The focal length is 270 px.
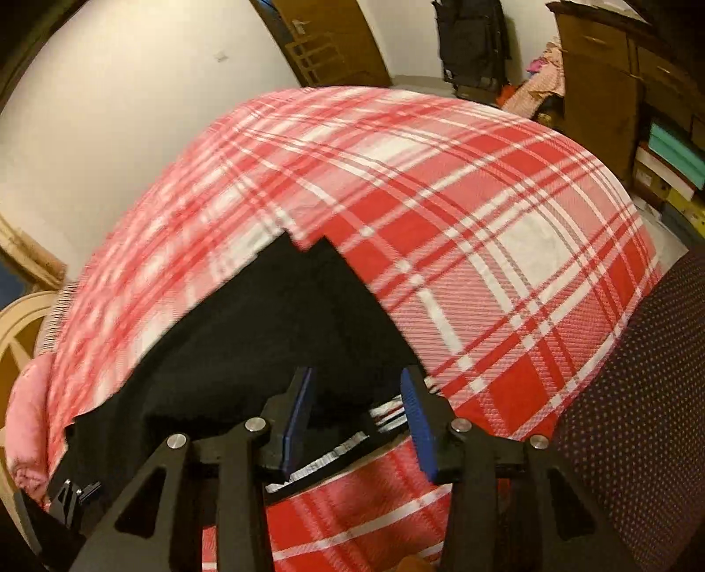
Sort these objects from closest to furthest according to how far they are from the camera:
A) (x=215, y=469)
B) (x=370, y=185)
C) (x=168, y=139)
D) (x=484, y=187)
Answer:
1. (x=215, y=469)
2. (x=484, y=187)
3. (x=370, y=185)
4. (x=168, y=139)

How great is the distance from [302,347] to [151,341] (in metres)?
0.211

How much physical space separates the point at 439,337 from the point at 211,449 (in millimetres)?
118

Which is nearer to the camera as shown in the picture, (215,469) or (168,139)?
(215,469)

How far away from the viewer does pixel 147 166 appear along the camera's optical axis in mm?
1415

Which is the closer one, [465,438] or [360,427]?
[465,438]

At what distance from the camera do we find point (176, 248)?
1.077 ft

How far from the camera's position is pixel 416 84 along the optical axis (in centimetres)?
173.4

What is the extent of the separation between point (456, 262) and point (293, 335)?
4.27 inches

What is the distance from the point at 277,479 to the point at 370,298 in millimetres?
114

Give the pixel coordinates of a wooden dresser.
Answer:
(603, 84)

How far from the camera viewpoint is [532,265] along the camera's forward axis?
0.448ft

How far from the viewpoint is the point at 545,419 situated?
10.3 cm

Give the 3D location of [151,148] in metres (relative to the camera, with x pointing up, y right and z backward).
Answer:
(1.158, -1.531, -1.358)

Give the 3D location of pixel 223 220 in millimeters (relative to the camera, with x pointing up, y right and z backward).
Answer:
(101, -163, -297)

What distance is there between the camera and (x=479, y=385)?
123 mm

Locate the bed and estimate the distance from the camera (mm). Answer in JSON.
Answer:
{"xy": [463, 211], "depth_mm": 165}

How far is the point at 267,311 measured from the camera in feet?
0.587

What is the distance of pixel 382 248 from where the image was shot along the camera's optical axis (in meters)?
0.175
